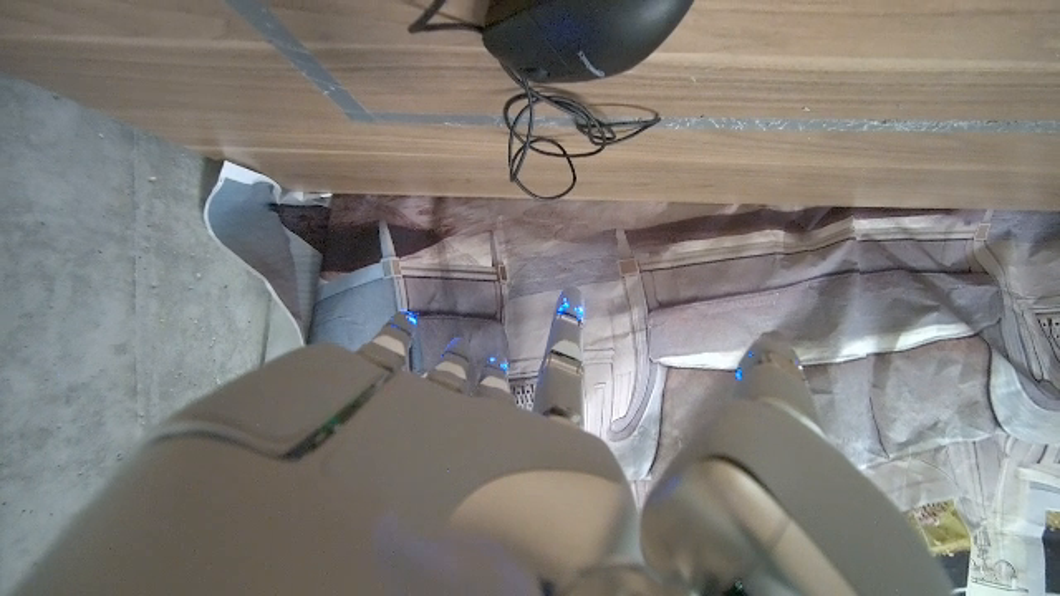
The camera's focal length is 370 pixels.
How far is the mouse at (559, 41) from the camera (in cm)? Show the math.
Actual size ≈ 8.7 cm
Opposite edges: (482, 41), (663, 41)
Size in the image = 663 − 482 = 181 px
Depth = focal length × actual size / size in the image = 370 × 8.7 / 181 = 17.8 cm
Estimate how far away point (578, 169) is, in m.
0.422
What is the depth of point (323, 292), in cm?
55.1
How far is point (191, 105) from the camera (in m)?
0.294
